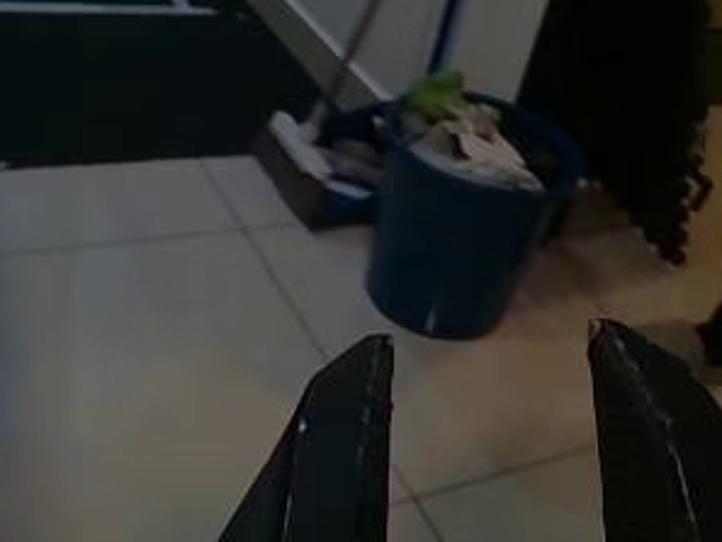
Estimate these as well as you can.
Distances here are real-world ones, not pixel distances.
The straight-line distance between the spot at 718,356 and the spot at 720,455 is 5.0 feet.
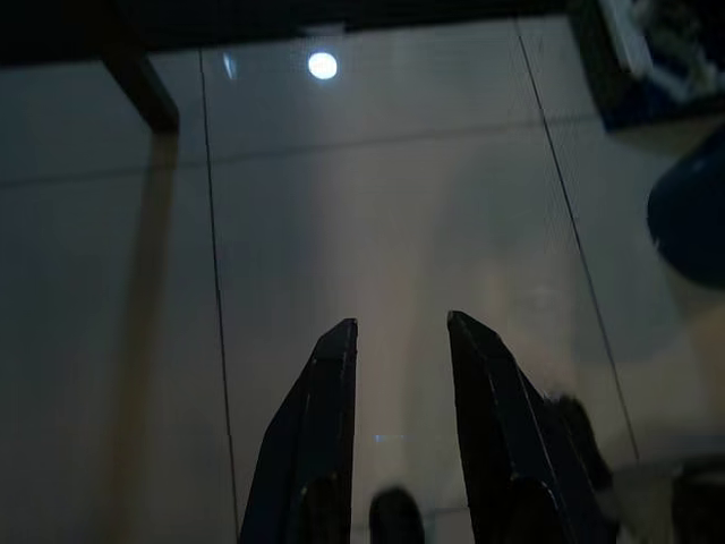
The straight-line distance between the spot at 595,50 and the spot at 327,48 is 1.6 feet.
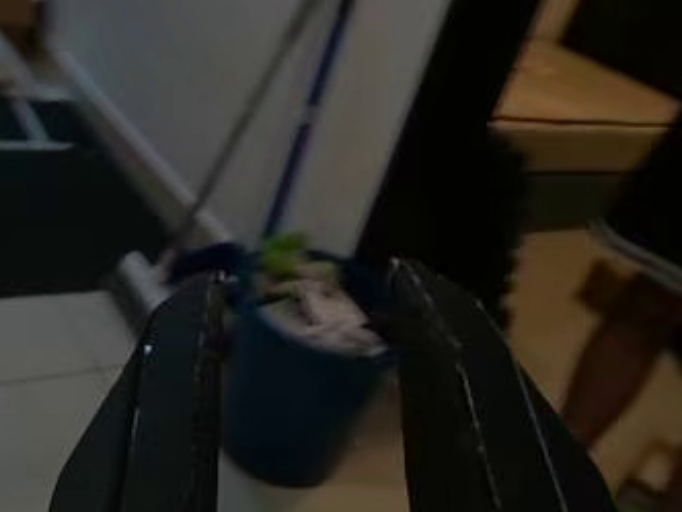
The straight-line distance between the spot at 508,414 and the spot at 294,346 is 3.7 feet.
